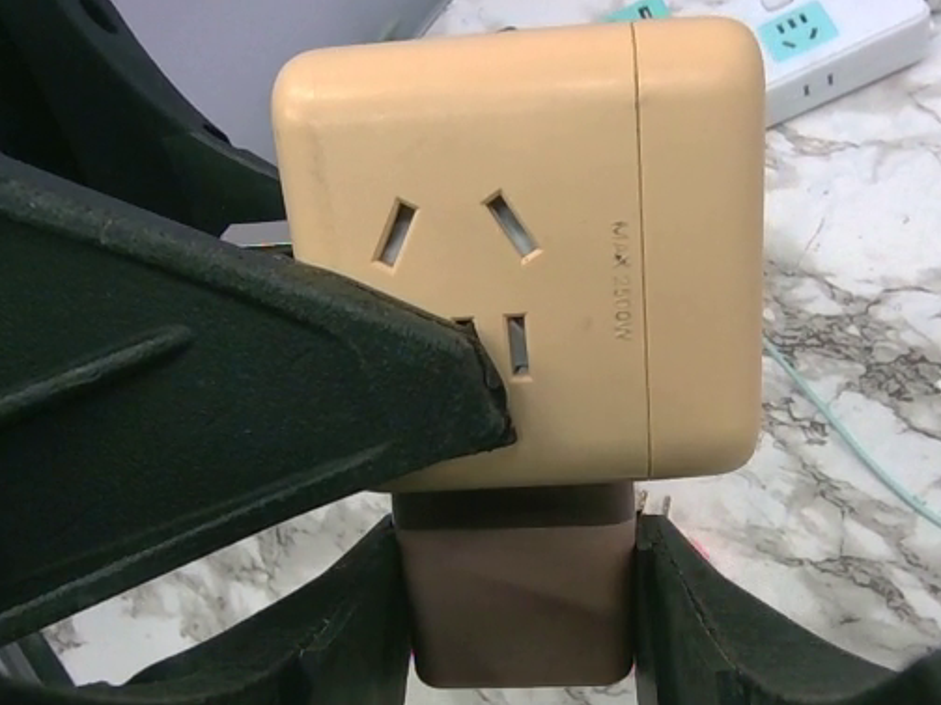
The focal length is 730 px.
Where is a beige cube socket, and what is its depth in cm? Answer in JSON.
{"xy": [549, 189], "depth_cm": 8.7}
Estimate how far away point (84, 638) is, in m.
0.455
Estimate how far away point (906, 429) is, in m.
0.322
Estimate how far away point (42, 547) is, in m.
0.087
